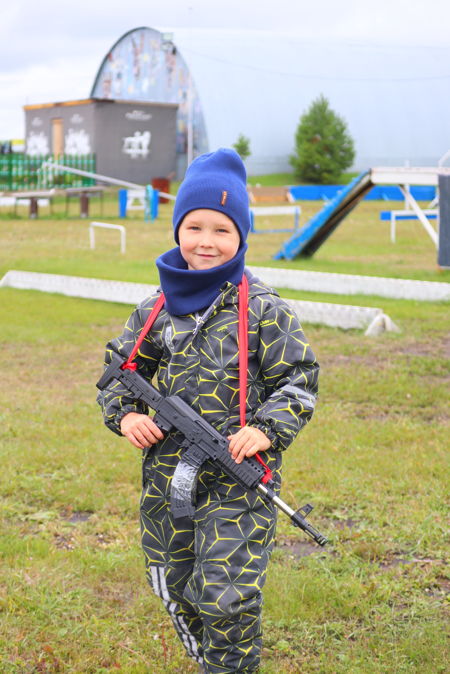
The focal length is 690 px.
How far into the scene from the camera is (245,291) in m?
2.15

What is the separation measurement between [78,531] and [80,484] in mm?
501

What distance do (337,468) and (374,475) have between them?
0.71 feet

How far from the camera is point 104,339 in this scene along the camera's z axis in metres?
7.59

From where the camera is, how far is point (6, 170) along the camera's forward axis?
102 feet

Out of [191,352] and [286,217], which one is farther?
[286,217]

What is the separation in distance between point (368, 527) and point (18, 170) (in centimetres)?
3034

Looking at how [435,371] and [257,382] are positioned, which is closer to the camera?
[257,382]

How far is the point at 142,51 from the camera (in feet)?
130

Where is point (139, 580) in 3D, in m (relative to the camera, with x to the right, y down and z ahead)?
(-0.38, 1.08, 3.06)

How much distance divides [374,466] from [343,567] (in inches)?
41.5

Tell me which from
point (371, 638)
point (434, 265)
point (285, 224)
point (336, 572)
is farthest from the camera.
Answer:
point (285, 224)

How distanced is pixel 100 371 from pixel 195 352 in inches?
177

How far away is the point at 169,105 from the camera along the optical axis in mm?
35250

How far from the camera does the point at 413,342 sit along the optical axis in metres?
7.08

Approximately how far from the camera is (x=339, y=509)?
367cm

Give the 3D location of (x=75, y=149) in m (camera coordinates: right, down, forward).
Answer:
(-7.48, -9.40, 34.59)

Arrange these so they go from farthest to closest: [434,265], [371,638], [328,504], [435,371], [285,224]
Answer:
1. [285,224]
2. [434,265]
3. [435,371]
4. [328,504]
5. [371,638]

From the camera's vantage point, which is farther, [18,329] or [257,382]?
[18,329]

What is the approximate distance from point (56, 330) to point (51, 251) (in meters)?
7.60

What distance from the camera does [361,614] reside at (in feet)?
9.20

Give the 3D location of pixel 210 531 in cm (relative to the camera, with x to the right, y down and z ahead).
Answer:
(-4, 57, 204)

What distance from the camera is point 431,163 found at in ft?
131
